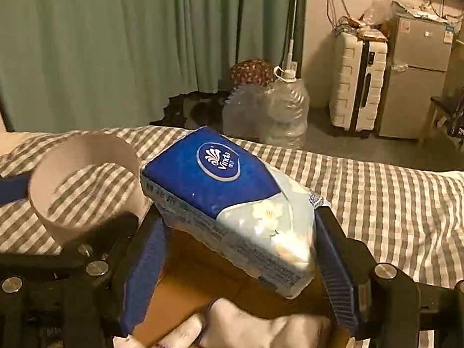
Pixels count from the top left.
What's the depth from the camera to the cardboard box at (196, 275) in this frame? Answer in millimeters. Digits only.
318

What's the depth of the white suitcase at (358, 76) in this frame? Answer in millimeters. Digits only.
1593

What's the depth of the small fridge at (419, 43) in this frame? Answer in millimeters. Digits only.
1461

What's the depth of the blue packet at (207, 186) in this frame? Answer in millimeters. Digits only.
103

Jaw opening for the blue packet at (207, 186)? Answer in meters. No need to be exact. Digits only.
0.04

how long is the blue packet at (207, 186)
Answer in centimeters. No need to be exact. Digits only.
6

